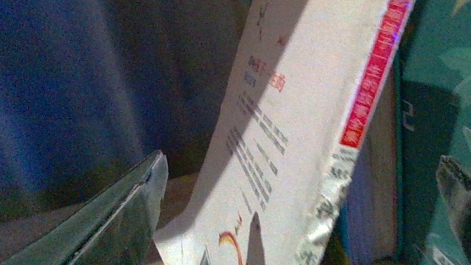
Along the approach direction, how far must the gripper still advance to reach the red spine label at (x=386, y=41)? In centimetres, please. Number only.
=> 1.1
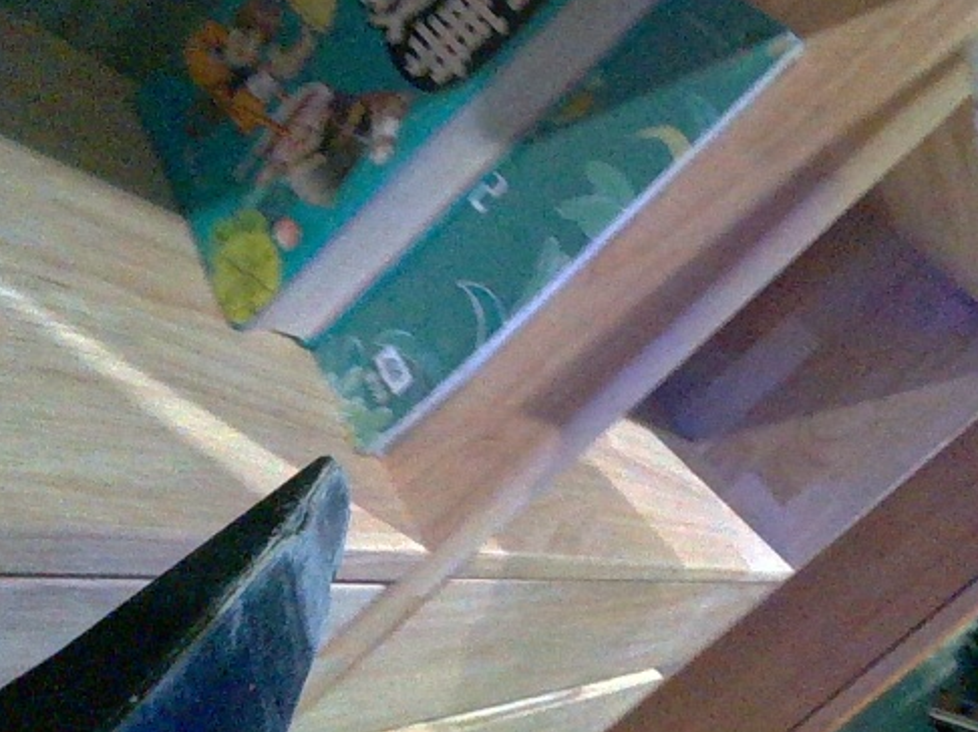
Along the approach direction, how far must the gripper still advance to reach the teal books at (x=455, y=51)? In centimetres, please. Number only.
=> 23.3
